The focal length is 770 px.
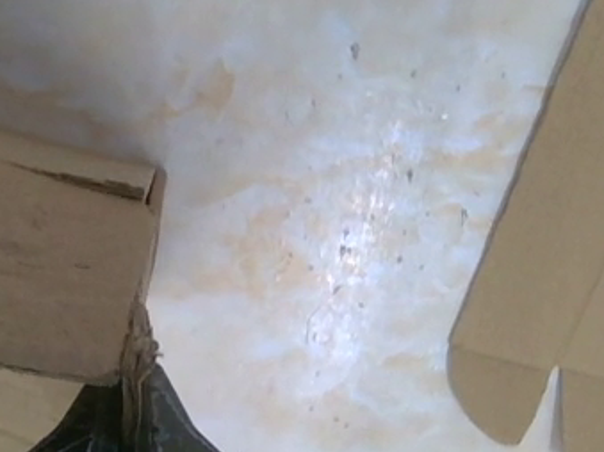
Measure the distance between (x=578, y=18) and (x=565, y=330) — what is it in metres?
0.131

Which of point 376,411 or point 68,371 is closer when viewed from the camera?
point 68,371

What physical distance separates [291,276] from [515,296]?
0.097m

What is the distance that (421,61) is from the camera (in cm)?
32.9

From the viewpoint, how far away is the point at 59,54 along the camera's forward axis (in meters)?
0.307

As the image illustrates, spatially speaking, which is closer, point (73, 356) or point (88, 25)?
point (73, 356)

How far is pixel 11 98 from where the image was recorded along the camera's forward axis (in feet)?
1.012

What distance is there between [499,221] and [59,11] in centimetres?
20.3

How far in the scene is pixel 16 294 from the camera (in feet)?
0.464

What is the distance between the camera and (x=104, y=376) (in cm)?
13.2

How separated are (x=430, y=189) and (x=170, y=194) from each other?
11.0 cm

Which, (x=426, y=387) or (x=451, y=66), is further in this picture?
(x=426, y=387)

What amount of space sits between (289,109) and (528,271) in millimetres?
125

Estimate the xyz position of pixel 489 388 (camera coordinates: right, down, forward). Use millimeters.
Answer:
(82, 74, 366)

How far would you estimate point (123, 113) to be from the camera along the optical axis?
316 millimetres

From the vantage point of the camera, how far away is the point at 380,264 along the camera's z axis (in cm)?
34.7

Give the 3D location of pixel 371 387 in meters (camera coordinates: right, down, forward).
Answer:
(0.030, 0.074, 0.360)

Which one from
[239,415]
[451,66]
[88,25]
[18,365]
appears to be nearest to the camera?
[18,365]

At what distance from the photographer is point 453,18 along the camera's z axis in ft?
1.070

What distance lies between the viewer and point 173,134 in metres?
0.321

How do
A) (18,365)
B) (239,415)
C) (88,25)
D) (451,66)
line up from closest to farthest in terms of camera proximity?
(18,365) → (88,25) → (451,66) → (239,415)

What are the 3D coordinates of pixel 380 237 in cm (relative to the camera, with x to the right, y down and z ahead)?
(3.2, 0.5, 34.4)

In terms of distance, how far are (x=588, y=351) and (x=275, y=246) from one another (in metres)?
0.147
